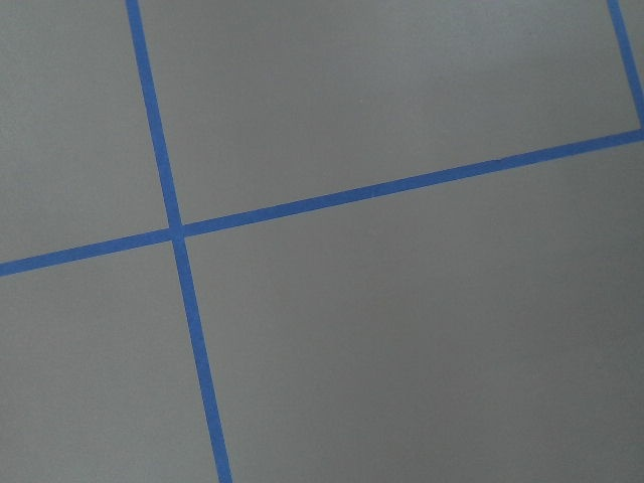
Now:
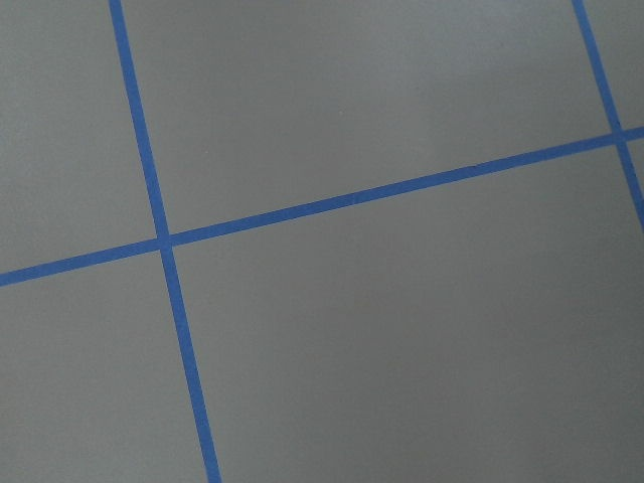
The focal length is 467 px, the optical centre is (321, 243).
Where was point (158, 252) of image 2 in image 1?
[170, 242]
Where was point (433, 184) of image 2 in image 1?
[455, 178]
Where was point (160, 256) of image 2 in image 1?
[172, 246]
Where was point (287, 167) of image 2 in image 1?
[304, 157]
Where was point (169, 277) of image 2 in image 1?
[181, 269]
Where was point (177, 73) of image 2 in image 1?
[192, 58]
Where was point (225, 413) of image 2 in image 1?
[237, 409]
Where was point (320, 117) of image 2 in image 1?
[340, 105]
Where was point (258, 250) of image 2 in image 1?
[273, 242]
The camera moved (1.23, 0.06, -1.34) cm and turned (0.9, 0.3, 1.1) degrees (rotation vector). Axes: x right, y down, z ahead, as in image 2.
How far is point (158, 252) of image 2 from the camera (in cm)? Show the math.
Match in image 1: (170, 242)
Lens distortion: small
Corrected for the turn = (170, 242) rotated by (-0.9, -0.3, -1.1) degrees = (167, 252)
Shift in x = 167 - 158 = 9 px, too small to triangulate
Estimated depth ~ 38.4 cm
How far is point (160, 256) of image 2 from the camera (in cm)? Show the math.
Match in image 1: (172, 246)
Lens distortion: small
Corrected for the turn = (172, 246) rotated by (-0.9, -0.3, -1.1) degrees = (169, 256)
Shift in x = 169 - 160 = 9 px, too small to triangulate
Estimated depth ~ 38.4 cm
